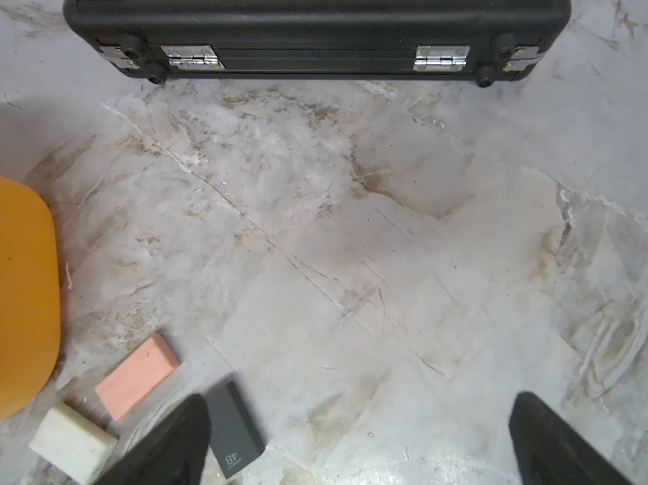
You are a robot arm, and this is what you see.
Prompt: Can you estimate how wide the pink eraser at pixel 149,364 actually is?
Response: ~2.5 centimetres.

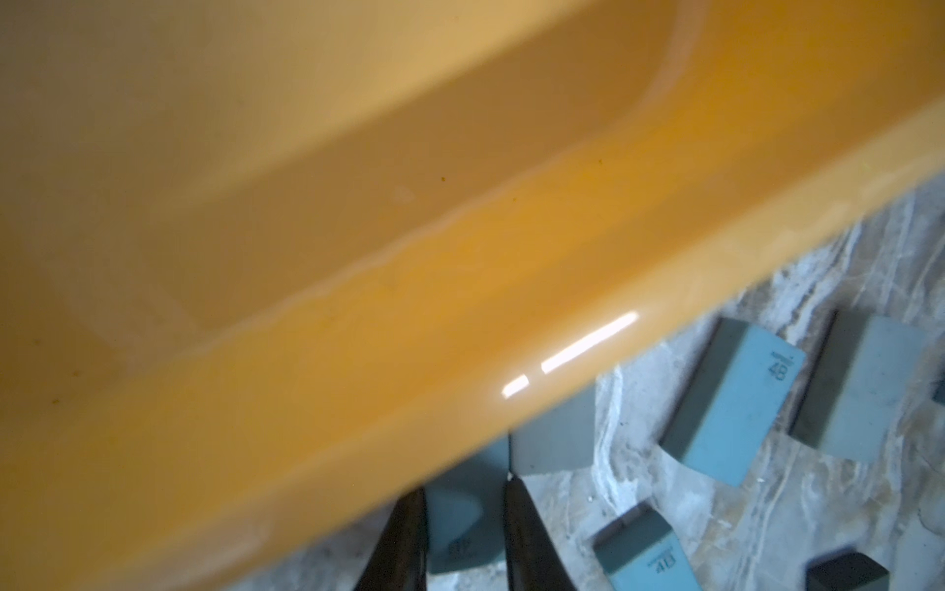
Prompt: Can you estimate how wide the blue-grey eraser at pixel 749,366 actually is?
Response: ~2.7 centimetres.

